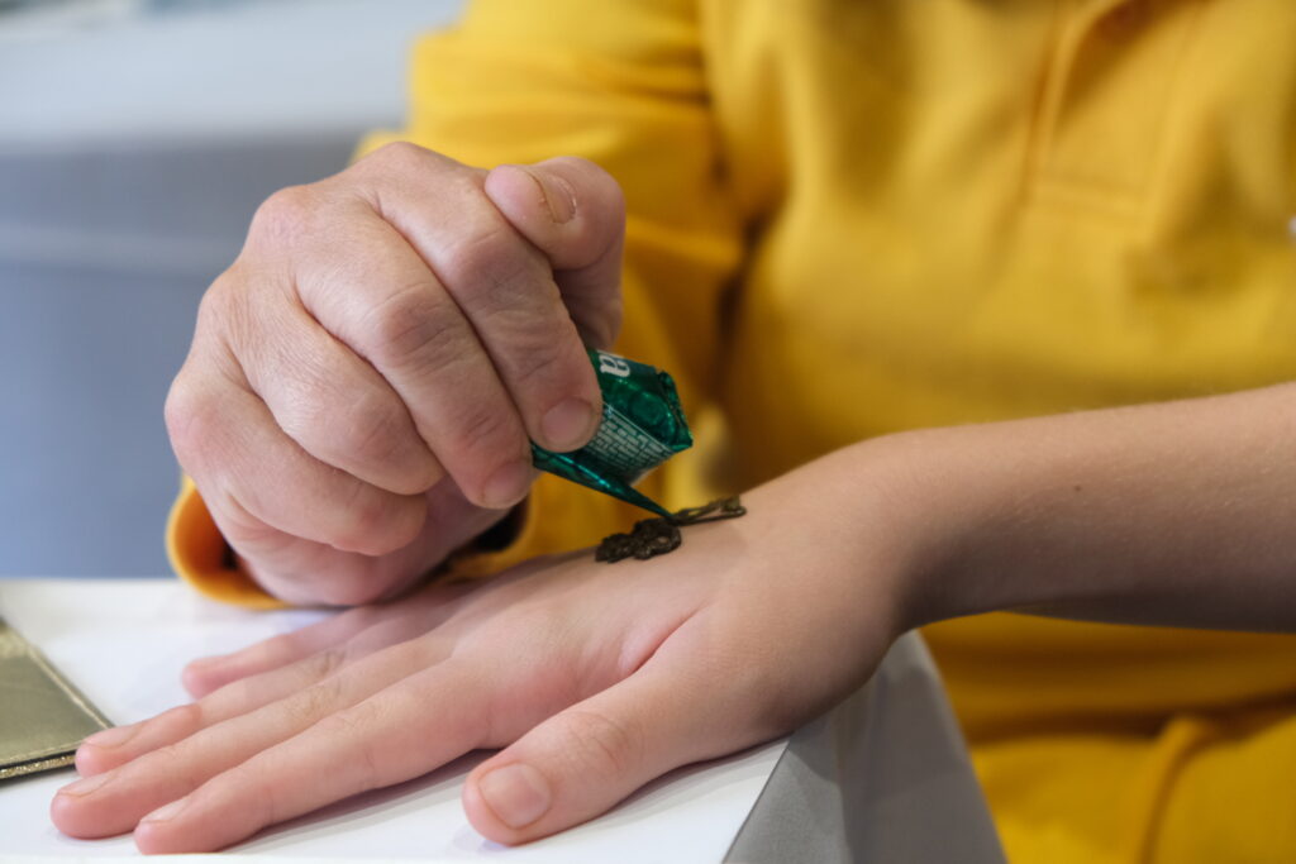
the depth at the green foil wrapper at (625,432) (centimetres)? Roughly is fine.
35
